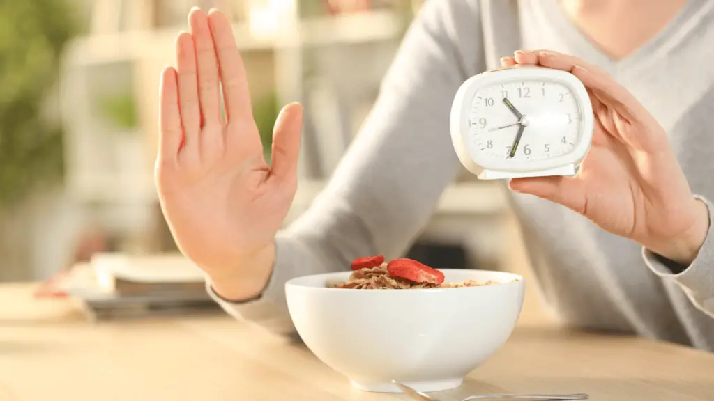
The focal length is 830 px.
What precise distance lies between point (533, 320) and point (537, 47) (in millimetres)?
389

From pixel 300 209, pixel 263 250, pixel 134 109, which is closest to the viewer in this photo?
pixel 263 250

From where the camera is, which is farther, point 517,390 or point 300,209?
point 300,209

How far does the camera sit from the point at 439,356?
649 mm

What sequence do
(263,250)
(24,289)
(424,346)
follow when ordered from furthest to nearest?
(24,289)
(263,250)
(424,346)

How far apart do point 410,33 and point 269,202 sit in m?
0.56

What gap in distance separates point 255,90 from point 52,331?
6.65ft

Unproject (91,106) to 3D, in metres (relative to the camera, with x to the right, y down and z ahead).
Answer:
(-1.14, -0.40, 3.54)

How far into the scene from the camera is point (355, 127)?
8.63 feet

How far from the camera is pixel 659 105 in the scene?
1058 millimetres

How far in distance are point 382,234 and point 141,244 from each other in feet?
8.55

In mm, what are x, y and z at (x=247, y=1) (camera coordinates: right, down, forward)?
(-399, -723, 2998)

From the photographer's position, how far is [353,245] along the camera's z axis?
1118 millimetres

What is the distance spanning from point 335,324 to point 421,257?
2073 millimetres

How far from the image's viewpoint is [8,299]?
1.34 metres

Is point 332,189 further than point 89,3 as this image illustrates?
No

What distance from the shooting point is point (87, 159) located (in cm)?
354

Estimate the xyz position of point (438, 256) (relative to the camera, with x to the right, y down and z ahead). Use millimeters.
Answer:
(269, 185, 2713)

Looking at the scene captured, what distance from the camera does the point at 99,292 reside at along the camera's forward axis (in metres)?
1.18

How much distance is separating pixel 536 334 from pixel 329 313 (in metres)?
0.42

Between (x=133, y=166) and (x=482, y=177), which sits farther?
(x=133, y=166)

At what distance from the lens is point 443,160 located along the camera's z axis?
1.20 m

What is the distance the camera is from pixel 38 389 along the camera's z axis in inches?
28.5
